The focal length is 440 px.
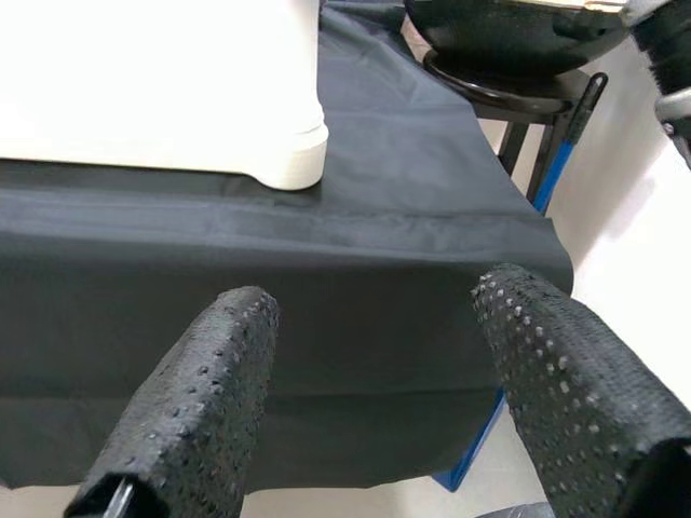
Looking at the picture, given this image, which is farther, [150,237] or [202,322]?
[150,237]

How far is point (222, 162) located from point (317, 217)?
0.091 metres

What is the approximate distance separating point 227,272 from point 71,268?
0.111 m

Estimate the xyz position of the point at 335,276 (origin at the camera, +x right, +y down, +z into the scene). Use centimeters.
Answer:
(-0.8, 1.3, 32.1)

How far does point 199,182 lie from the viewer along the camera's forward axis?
347 millimetres

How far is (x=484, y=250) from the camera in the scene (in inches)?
12.64

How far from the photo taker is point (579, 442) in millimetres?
66

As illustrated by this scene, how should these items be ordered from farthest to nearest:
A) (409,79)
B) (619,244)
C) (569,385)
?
1. (619,244)
2. (409,79)
3. (569,385)

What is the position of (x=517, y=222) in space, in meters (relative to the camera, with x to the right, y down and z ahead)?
(0.134, -0.028, 0.342)

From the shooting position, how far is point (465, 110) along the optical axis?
51.2 cm

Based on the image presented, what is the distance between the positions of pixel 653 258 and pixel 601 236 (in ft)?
0.301

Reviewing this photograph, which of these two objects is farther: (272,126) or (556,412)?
(272,126)

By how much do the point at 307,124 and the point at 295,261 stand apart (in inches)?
3.98

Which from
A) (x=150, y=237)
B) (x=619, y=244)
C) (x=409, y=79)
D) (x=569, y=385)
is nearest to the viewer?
(x=569, y=385)

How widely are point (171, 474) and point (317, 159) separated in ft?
0.994

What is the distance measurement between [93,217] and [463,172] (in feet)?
0.993

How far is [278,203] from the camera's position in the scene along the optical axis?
0.336 m

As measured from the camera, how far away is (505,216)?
34.7cm

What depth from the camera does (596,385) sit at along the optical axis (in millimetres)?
64

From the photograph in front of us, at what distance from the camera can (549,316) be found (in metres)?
0.077

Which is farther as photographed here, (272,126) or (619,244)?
(619,244)

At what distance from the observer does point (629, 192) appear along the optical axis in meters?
0.684

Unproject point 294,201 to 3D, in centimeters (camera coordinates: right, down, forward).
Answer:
(-4.0, -4.4, 33.8)
